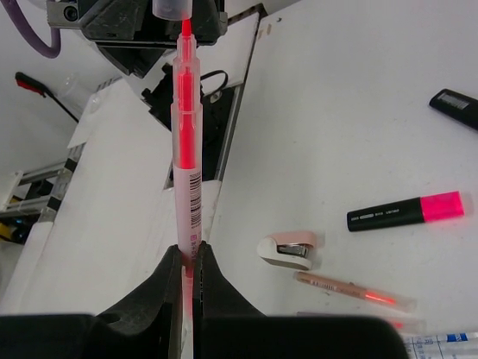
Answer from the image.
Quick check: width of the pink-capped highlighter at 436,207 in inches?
0.9
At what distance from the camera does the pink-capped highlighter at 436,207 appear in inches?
12.8
